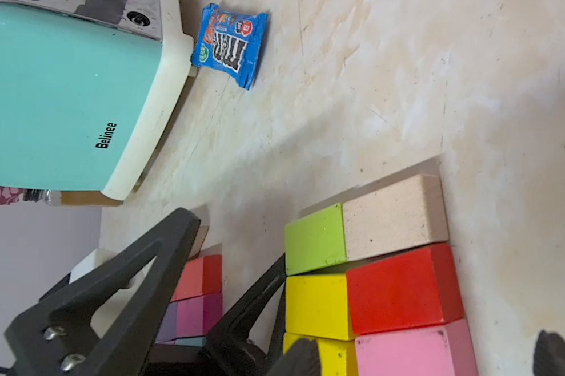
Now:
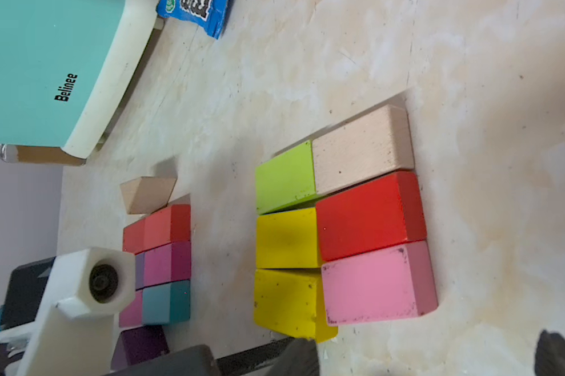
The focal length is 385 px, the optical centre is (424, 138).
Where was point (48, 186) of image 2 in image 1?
[87, 226]
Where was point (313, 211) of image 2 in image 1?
[344, 279]
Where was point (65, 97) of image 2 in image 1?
[105, 144]
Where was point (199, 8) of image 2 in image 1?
[230, 60]
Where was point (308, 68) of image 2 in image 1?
[338, 124]
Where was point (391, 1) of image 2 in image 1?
[422, 60]
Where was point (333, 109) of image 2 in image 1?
[365, 168]
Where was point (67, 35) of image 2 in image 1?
[107, 87]
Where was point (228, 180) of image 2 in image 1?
[259, 233]
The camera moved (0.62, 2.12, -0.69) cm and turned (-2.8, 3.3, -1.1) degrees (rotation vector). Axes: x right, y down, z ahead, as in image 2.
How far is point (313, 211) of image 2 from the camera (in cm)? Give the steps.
Match in image 1: (344, 279)
Lens distortion: small, but non-square pixels can throw off triangulation
Depth by eye: about 21.3 cm
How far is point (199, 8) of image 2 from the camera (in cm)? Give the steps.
Match in image 1: (230, 60)
Lens distortion: small, but non-square pixels can throw off triangulation
Depth by eye: about 33.6 cm
